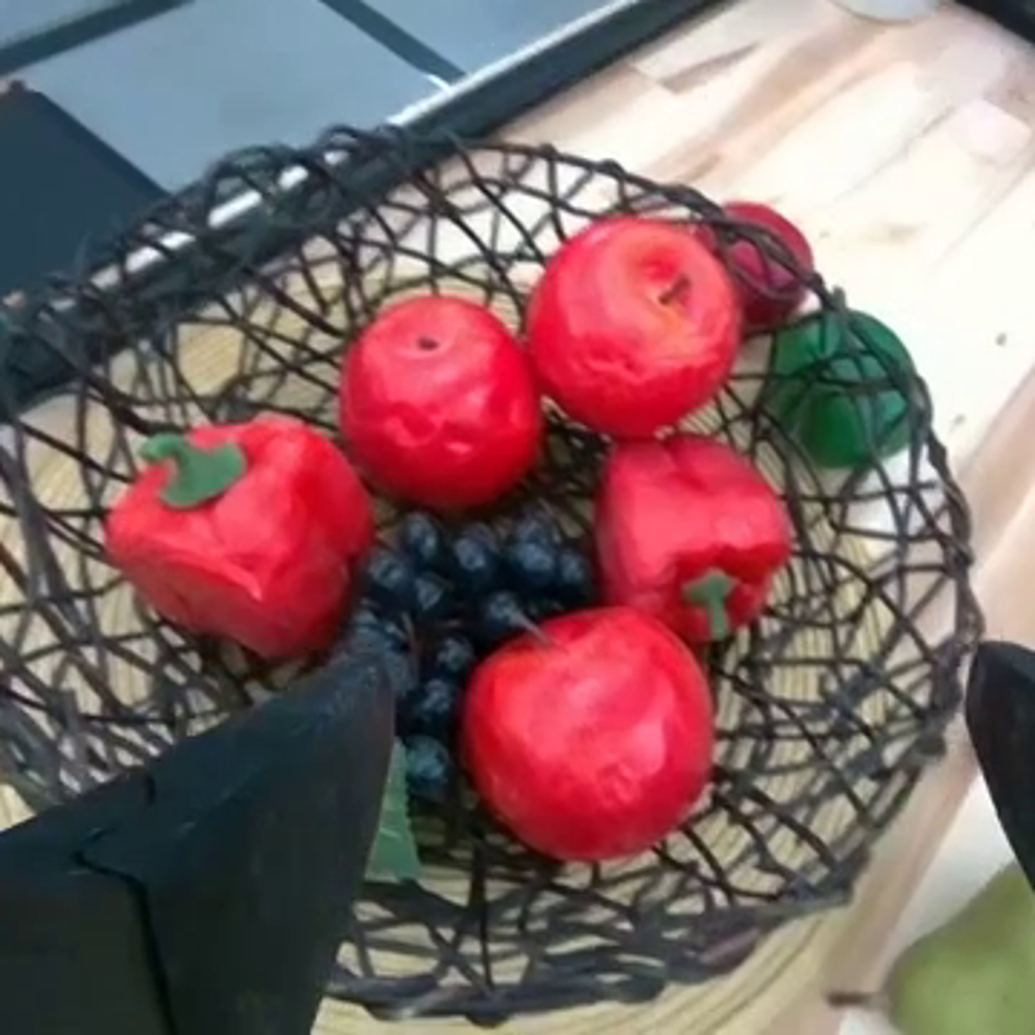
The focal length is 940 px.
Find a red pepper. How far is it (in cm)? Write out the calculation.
Location: (237, 521)
Opposite edges: (137, 483), (359, 570)
Span in the image = sqrt((359 - 137)^2 + (570 - 483)^2) = 238 px
Actual span ≈ 7.4 cm
Depth = focal length * actual span / span in the image = 940 * 7.4 / 238 = 29.2 cm
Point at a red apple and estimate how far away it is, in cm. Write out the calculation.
Location: (633, 306)
Opposite edges: (633, 219), (633, 435)
Span in the image = 435 - 219 = 216 px
Actual span ≈ 7.8 cm
Depth = focal length * actual span / span in the image = 940 * 7.8 / 216 = 33.9 cm
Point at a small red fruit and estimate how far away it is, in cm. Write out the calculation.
Location: (435, 392)
Opposite edges: (368, 330), (516, 479)
Span in the image = sqrt((516 - 368)^2 + (479 - 330)^2) = 210 px
Actual span ≈ 7.8 cm
Depth = focal length * actual span / span in the image = 940 * 7.8 / 210 = 34.9 cm
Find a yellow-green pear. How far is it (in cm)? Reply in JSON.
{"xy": [978, 981], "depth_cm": 30.0}
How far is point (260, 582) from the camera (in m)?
0.29
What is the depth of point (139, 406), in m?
0.32
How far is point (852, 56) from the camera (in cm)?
65.4
